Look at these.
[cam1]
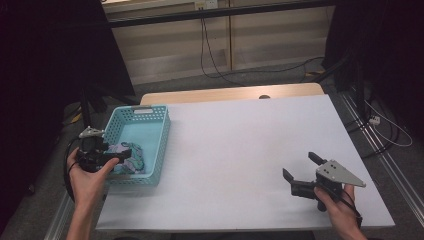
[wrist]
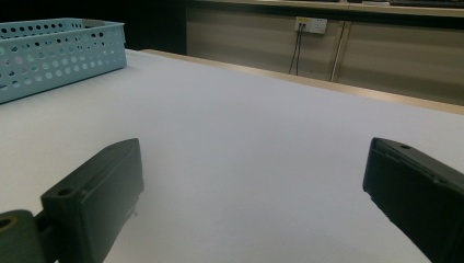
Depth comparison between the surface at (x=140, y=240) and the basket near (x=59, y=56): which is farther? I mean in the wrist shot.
basket near (x=59, y=56)

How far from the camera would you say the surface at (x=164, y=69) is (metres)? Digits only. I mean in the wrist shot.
0.480

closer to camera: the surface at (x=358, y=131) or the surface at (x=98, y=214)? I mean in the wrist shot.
surface at (x=98, y=214)

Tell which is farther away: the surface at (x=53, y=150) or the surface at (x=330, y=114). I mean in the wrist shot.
surface at (x=330, y=114)

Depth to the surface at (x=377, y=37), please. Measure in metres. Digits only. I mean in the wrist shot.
1.262

